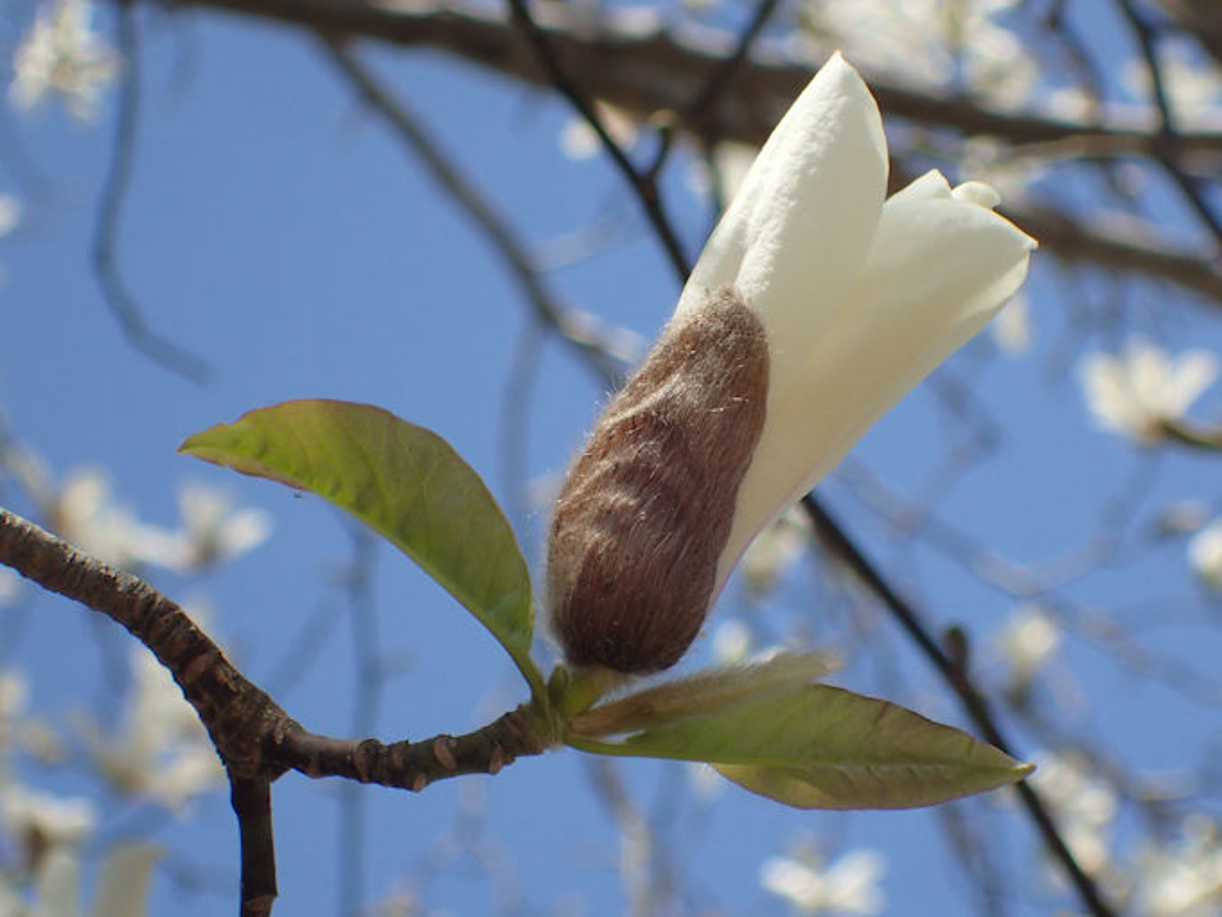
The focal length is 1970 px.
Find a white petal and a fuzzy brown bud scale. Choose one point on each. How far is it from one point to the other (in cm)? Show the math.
White petal: at (881, 342), depth ≈ 15.3 cm
Fuzzy brown bud scale: at (658, 493), depth ≈ 14.9 cm
Difference in the image plane ≈ 2.1 cm
Depth difference = 15.3 - 14.9 = 0.4 cm
Total distance = √(difference in the image plane² + depth difference²) = √(2.1² + 0.4²) = 2.1 cm
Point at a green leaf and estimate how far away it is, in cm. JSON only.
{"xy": [829, 752], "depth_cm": 14.8}
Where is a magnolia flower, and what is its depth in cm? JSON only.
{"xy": [770, 369], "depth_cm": 15.2}
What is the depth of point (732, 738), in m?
0.15
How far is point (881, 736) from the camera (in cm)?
14.7
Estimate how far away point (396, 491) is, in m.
0.15
